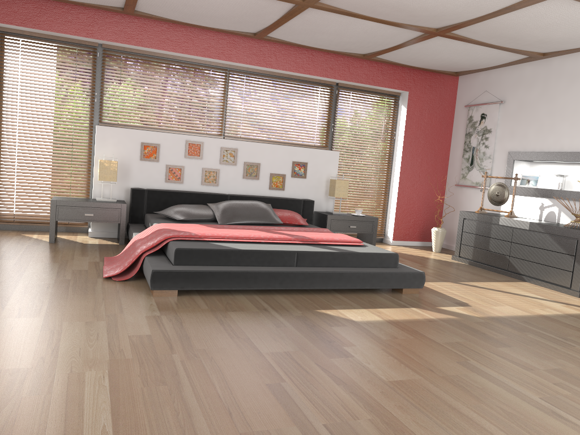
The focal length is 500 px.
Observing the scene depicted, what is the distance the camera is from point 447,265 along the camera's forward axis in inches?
223

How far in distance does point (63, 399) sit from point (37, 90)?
14.5ft

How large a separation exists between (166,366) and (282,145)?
450 cm

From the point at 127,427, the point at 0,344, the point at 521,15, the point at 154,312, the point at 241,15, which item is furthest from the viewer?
the point at 241,15

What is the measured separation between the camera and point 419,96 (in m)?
6.86

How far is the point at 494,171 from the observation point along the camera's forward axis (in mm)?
6354

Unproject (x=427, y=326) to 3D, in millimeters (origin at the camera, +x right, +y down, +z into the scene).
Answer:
(883, 701, 3231)

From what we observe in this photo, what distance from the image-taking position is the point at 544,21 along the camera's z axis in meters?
4.20

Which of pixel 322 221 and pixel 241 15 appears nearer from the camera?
pixel 241 15

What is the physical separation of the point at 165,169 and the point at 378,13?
279 centimetres

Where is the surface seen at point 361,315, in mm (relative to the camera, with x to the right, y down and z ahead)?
(477, 654, 3342)

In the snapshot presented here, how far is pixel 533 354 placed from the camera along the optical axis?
2.86 m

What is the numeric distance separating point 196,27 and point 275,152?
165cm

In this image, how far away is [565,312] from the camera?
3936 mm

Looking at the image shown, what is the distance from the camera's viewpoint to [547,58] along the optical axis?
5686 millimetres

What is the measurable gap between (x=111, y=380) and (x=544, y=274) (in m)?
4.32

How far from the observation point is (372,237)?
624 cm

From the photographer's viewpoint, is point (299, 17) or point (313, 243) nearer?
point (313, 243)

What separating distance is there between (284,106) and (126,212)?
2.34 metres

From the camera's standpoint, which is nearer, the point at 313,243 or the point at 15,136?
the point at 313,243

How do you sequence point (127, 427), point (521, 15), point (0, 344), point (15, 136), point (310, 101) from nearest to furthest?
point (127, 427), point (0, 344), point (521, 15), point (15, 136), point (310, 101)

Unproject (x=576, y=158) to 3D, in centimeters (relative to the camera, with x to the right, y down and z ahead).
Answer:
(300, -62, 527)

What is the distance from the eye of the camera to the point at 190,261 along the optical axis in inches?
139
